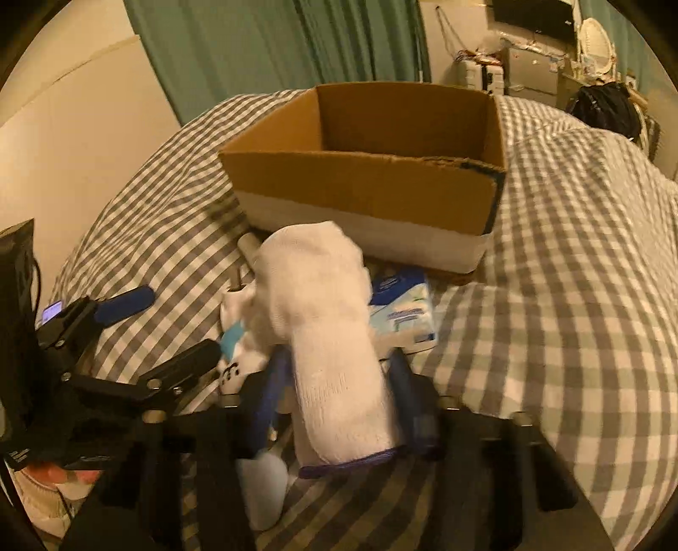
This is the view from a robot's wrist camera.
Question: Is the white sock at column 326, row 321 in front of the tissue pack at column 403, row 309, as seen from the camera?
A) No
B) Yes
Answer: B

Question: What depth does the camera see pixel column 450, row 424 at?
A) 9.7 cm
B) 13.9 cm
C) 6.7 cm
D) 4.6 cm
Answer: C

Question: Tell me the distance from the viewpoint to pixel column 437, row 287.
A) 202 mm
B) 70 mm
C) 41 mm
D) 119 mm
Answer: A

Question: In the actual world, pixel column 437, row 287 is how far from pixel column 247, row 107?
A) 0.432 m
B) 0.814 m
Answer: A

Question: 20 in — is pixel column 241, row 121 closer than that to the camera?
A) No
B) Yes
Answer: B

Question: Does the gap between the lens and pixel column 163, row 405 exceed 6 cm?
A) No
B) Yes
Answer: B

